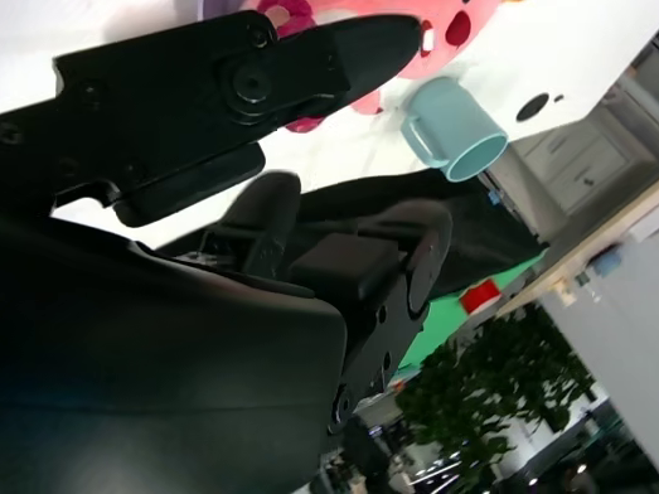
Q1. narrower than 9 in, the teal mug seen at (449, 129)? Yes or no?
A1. yes

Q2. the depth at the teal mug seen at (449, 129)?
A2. approximately 0.513 m

